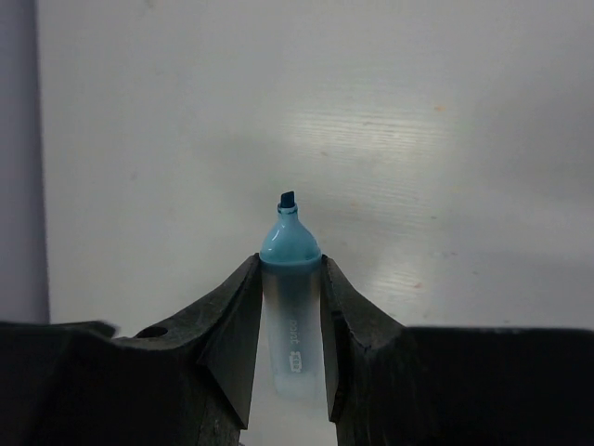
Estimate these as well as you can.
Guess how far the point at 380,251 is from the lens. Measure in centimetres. 33.5 centimetres
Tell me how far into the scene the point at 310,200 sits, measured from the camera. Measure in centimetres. 36.3 centimetres
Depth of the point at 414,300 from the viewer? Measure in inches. 12.8 inches
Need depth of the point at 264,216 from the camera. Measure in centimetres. 39.0 centimetres
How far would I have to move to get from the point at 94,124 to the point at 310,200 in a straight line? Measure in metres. 0.353 metres
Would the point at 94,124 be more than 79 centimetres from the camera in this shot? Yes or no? no
